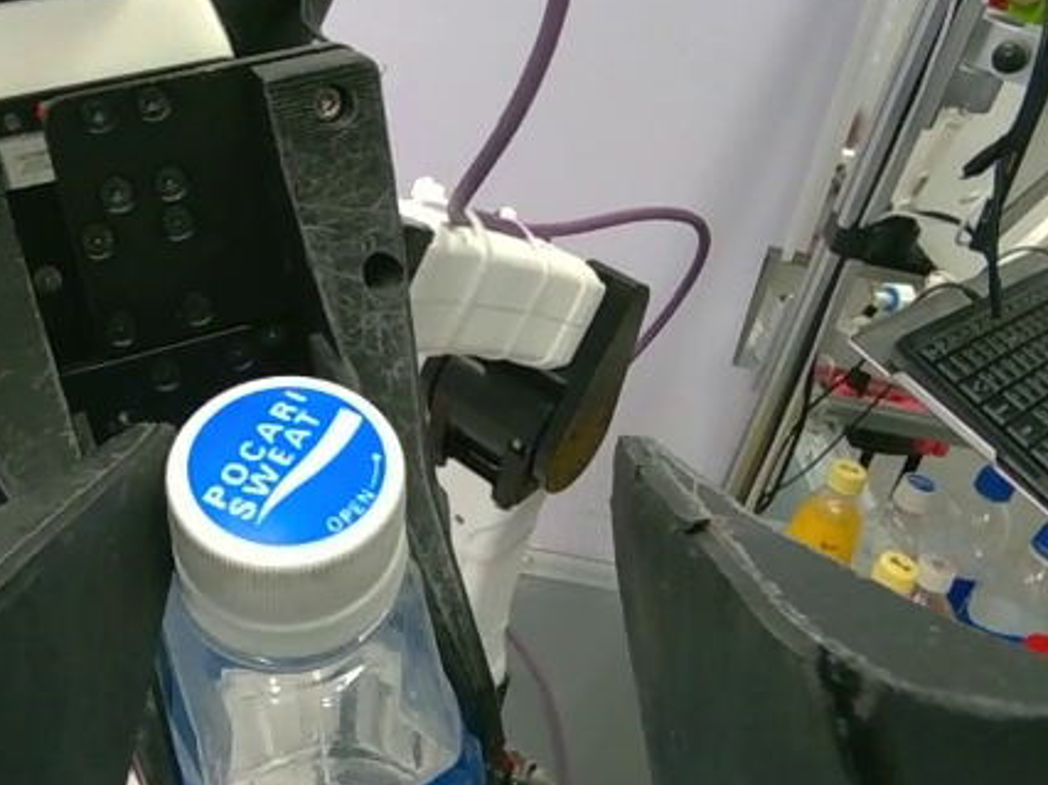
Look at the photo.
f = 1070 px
As the frame is displayed, does the blue label at (289, 463) sit down or up from the bottle at (325, 746)? Answer: up
Does the blue label at (289, 463) span more than 53 mm in width? Yes or no? Answer: No
left or right: which way should the blue label at (289, 463) move to be centred horizontally in the shot? Answer: right
